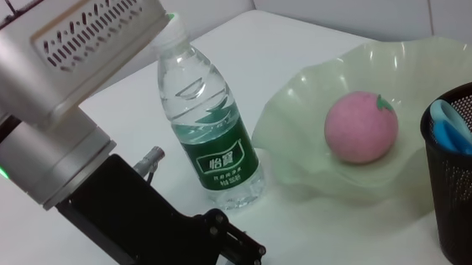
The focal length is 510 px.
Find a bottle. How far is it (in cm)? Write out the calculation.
Position in the image: (196, 96)
Edges: (172, 127), (232, 97)
Size in pixels = sqrt((232 - 172)^2 + (127 - 97)^2) = 67 px
Real size: about 5.6 cm
Distance from the camera = focal length * real size / size in pixels = 510 * 5.6 / 67 = 42.6 cm
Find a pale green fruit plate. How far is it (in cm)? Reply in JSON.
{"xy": [411, 72], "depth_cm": 49.9}
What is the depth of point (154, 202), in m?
0.289
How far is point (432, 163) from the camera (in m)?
0.308
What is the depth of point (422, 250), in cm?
36.9
